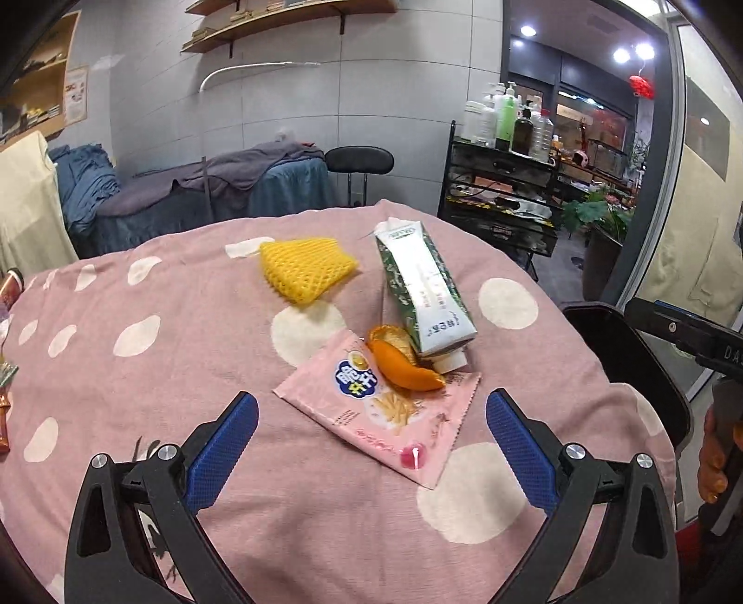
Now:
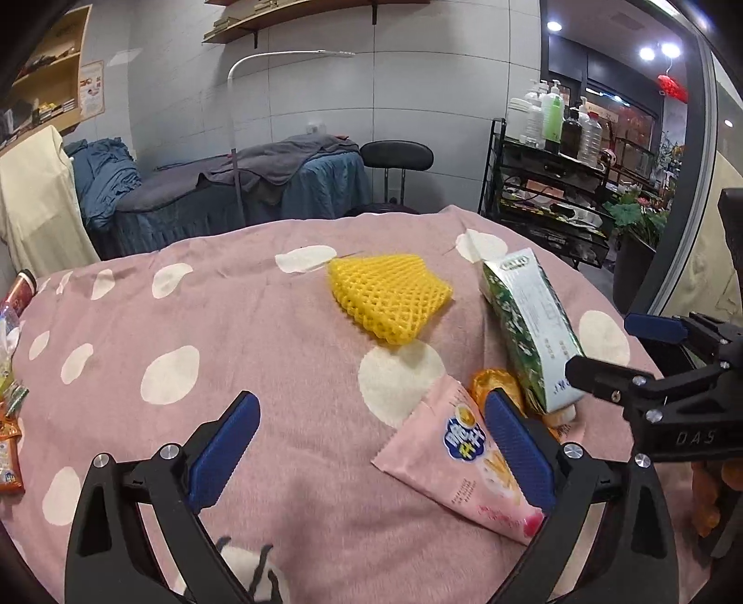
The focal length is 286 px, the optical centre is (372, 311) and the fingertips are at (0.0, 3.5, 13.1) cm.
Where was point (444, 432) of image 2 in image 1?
[335, 371]
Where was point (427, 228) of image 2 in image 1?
[354, 218]
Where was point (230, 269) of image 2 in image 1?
[190, 258]
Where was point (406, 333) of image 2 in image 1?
[306, 292]
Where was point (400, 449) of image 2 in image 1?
[296, 382]
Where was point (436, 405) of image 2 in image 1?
[332, 351]
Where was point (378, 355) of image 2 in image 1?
[289, 313]
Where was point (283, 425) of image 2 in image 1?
[211, 363]
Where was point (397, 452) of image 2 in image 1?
[294, 384]
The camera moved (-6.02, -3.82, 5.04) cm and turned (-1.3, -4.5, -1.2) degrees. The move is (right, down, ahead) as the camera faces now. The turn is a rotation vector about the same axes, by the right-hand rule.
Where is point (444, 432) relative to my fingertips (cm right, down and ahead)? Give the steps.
Same point in image 1: (335, 371)
Lens distortion: too large to triangulate
Estimated depth: about 17.3 cm
Right of the camera: about 4.7 cm
Down from the camera: about 8.0 cm
Offset = (right, down, depth) - fingertips = (4.7, 8.0, 17.3) - (0.0, 3.5, 13.1) = (4.7, 4.5, 4.2) cm
Between the fingers? no
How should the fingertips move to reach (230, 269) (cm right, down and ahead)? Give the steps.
Same point in image 1: (190, 258)
Lens distortion: too large to triangulate
Estimated depth: about 30.4 cm
Right of the camera: about -16.7 cm
Down from the camera: about -5.0 cm
Offset = (right, down, depth) - fingertips = (-16.7, -5.0, 30.4) - (0.0, 3.5, 13.1) = (-16.7, -8.5, 17.3) cm
Between the fingers? no
